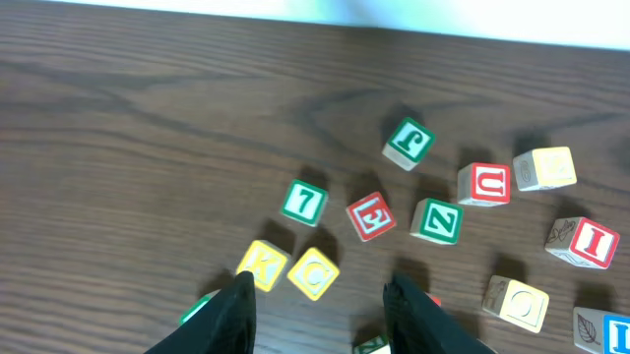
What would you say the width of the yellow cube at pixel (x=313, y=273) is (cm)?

roughly 3.0 cm

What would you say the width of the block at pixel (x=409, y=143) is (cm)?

roughly 2.9 cm

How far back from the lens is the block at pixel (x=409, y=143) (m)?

The camera is 0.262 m from the block at pixel (x=409, y=143).

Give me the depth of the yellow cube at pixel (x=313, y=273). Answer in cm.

Its depth is about 24.4 cm.

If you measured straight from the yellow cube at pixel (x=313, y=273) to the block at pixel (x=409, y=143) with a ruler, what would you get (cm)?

Best guess: 13.0 cm.

